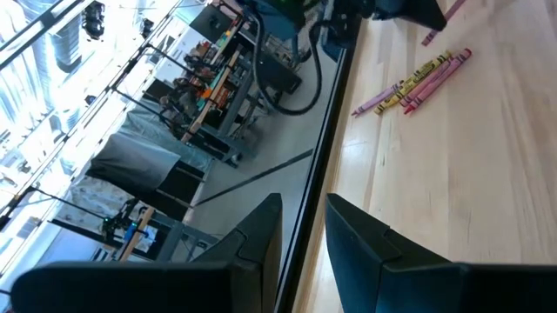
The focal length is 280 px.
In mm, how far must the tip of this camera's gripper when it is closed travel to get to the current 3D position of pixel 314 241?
275

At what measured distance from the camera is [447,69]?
31.6 centimetres

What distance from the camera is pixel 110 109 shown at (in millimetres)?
3567

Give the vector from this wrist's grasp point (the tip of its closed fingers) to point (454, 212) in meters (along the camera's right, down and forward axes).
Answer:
(0.135, 0.026, 0.124)

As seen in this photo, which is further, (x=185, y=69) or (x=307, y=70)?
(x=307, y=70)

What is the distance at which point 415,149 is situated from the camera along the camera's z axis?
0.991 feet

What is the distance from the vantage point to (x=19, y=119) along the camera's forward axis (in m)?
3.317

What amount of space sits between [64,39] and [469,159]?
13.902 feet

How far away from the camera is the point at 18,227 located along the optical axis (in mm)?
3189

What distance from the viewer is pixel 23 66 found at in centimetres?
310.8

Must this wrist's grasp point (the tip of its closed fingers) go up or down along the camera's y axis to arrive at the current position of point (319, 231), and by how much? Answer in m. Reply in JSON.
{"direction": "down", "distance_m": 0.076}

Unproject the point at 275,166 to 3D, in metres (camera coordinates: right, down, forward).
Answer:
(-0.053, 0.081, 2.988)

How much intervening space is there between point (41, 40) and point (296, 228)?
13.332 feet

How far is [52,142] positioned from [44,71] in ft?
2.884

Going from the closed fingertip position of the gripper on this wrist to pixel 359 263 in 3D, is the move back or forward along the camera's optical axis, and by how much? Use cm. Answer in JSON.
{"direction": "back", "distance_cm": 3.9}

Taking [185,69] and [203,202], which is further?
[203,202]

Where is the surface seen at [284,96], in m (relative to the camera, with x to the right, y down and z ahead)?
(0.051, -0.852, 3.827)

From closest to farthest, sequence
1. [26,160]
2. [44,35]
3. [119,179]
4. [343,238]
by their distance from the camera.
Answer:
1. [343,238]
2. [119,179]
3. [44,35]
4. [26,160]

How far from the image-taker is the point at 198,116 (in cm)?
318.9

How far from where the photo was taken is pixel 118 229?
210.3 cm

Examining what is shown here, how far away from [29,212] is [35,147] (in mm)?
827

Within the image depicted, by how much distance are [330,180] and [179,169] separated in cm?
335.6

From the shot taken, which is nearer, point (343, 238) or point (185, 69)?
point (343, 238)

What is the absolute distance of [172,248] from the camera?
2074 millimetres

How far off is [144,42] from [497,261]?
423.6 centimetres

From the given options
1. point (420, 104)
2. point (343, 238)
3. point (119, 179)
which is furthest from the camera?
point (119, 179)

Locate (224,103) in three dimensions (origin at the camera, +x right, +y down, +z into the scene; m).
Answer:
(-0.667, -0.651, 3.339)
